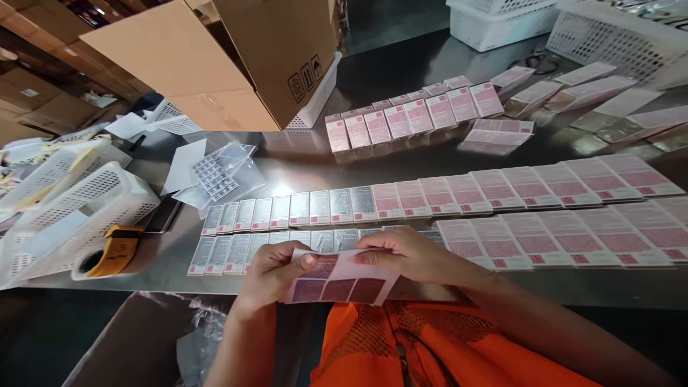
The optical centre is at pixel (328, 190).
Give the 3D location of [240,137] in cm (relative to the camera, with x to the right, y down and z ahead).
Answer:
(-40.8, -32.9, 79.0)

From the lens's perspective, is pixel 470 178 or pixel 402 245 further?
pixel 470 178

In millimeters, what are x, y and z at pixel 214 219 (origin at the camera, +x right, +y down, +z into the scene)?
(-289, 100, 433)

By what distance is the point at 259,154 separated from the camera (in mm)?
703

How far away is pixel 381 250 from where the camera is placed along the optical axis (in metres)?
0.21

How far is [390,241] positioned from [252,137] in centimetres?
83.4

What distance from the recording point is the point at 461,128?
1.448ft

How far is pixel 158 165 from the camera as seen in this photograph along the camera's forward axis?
874 millimetres

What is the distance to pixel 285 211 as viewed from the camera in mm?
389

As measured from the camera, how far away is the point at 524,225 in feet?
0.88

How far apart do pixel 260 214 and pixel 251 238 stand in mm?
71

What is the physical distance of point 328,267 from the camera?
0.21 metres

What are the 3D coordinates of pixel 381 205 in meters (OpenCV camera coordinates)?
(0.107, 0.041, 0.338)

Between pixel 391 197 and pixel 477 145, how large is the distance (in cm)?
29.2

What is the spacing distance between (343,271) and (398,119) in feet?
1.47

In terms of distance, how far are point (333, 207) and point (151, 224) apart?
0.61m

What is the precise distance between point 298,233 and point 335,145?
0.30 metres

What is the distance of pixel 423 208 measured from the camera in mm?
316

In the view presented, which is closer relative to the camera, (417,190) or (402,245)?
(402,245)

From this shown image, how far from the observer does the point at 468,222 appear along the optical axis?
28.6cm
